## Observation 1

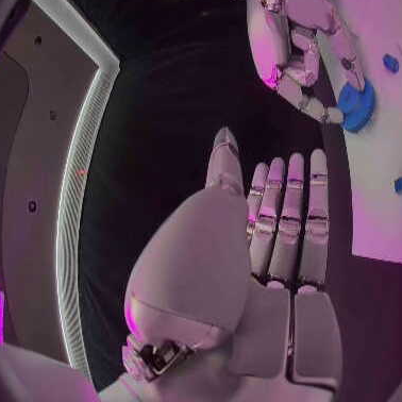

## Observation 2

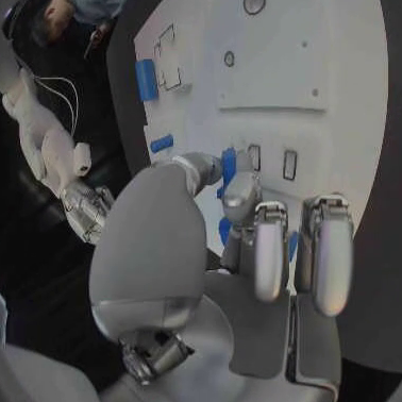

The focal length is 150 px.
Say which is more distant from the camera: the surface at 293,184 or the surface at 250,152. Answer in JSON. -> {"result": "surface at 250,152"}
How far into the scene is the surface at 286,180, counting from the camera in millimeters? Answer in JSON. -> {"result_mm": 124}
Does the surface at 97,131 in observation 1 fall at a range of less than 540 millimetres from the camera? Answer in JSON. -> {"result": false}
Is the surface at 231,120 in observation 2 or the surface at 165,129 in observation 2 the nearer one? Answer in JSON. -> {"result": "surface at 231,120 in observation 2"}
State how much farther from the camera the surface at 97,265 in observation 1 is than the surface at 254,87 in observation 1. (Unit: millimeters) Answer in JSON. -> {"result_mm": 303}
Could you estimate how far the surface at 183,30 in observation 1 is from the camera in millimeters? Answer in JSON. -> {"result_mm": 843}
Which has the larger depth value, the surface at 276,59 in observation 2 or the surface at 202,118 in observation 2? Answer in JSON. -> {"result": "surface at 202,118 in observation 2"}
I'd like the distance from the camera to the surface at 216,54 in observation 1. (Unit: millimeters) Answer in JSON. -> {"result_mm": 678}
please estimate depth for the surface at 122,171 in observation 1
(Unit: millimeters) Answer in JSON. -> {"result_mm": 843}
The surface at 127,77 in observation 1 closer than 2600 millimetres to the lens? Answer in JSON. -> {"result": true}
